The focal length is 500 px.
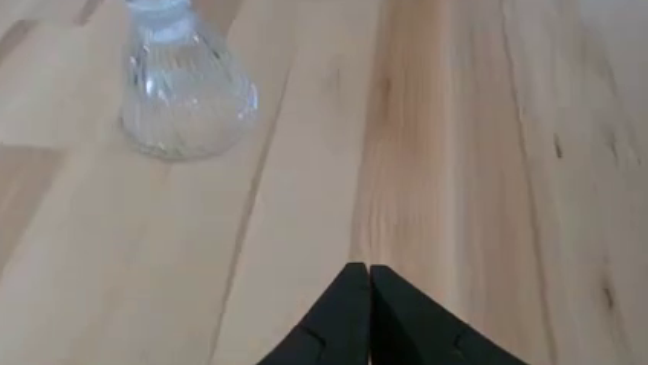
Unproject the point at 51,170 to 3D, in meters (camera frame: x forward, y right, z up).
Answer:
(0.231, -0.127, 0.006)

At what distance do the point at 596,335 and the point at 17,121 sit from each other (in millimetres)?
279

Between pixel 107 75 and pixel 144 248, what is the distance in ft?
0.388

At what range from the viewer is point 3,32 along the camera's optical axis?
29.8cm

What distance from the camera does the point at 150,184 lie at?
0.226m

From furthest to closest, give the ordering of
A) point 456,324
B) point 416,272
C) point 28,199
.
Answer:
point 28,199 → point 416,272 → point 456,324

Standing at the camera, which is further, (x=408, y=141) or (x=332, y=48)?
(x=332, y=48)

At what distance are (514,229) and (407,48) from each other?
0.422ft

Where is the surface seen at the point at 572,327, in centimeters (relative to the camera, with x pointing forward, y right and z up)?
(18.3, 9.2, -5.4)

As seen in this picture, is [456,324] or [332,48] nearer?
[456,324]

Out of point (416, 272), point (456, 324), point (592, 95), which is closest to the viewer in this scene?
point (456, 324)

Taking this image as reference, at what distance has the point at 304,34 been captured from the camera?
296mm

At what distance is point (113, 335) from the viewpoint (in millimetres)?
181

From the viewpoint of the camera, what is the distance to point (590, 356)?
176mm

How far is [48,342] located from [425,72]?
0.717 feet

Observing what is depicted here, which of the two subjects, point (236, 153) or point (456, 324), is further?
point (236, 153)

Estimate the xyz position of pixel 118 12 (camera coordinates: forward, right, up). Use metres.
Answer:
(0.311, -0.128, 0.105)

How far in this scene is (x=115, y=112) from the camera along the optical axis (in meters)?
0.255

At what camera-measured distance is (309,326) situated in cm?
7.5

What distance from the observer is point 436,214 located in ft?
0.706

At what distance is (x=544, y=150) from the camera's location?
23.8cm

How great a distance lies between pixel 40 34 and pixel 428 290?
0.269 metres

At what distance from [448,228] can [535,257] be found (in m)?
0.036
